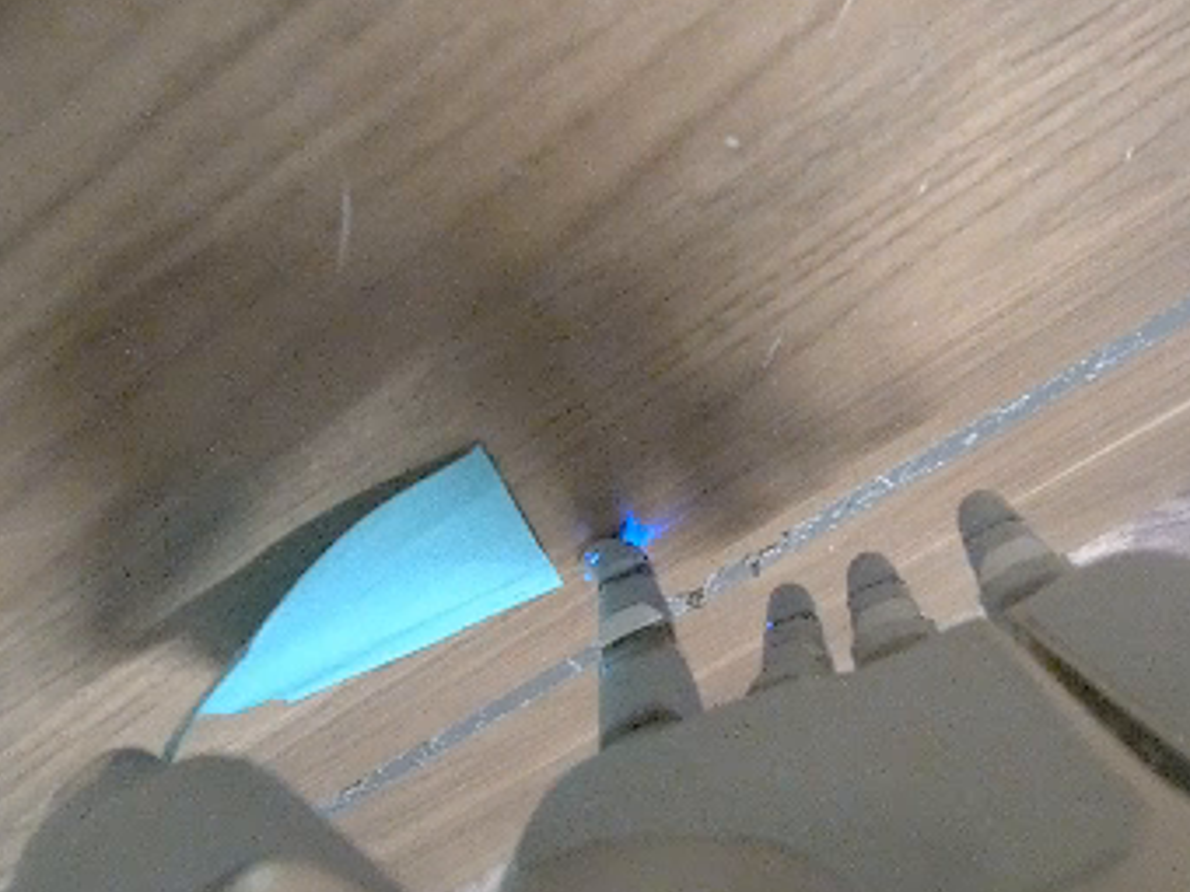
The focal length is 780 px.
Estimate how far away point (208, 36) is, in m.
0.080
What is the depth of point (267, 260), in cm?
10.2
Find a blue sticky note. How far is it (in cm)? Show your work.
Position in the image: (439, 561)
Endpoints: (243, 655), (519, 518)
Size in the image = √((519 - 243)² + (655 - 518)²) = 308 px
True size ≈ 6.6 cm
Distance from the camera = focal length × true size / size in the image = 780 × 6.6 / 308 = 16.7 cm
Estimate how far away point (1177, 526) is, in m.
0.488
